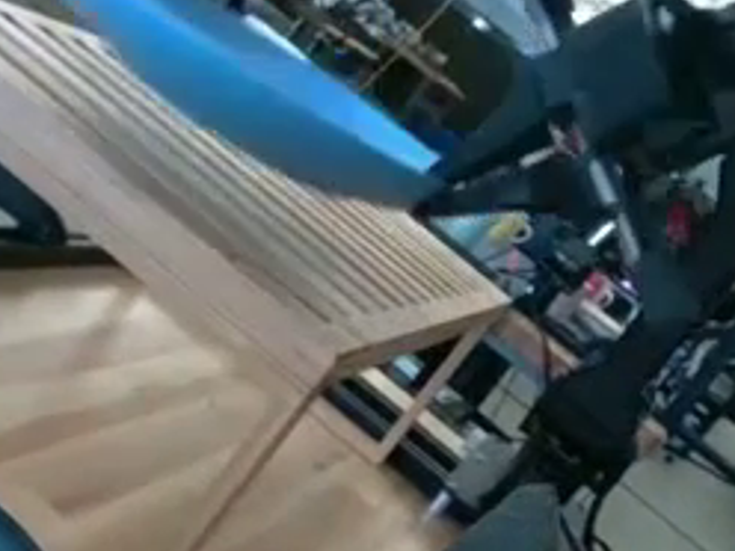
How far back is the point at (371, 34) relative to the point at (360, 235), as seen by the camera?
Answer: approximately 14.7 feet
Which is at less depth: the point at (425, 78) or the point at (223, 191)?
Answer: the point at (223, 191)
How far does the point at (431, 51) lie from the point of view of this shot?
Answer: approximately 16.4 feet
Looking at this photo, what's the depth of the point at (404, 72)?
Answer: approximately 16.5 feet
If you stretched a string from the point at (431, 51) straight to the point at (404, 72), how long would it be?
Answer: approximately 0.6 feet
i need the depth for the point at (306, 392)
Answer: approximately 1.2 feet
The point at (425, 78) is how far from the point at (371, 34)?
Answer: approximately 1.1 feet
